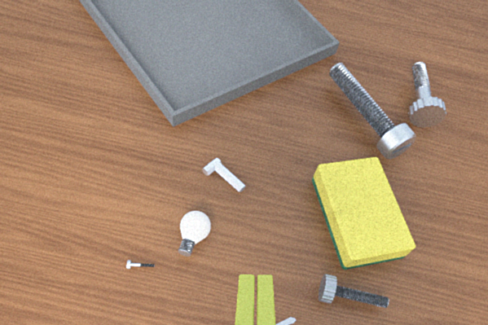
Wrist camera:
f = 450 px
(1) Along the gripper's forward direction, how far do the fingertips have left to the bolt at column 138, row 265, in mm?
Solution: About 202 mm
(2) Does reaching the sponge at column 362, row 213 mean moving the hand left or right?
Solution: Right
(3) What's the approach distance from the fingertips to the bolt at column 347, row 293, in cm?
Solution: About 19.6 cm
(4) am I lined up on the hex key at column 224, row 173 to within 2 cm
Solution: No
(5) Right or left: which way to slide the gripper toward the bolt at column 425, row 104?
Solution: Right
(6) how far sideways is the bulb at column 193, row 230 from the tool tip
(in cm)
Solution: 5.5 cm to the left
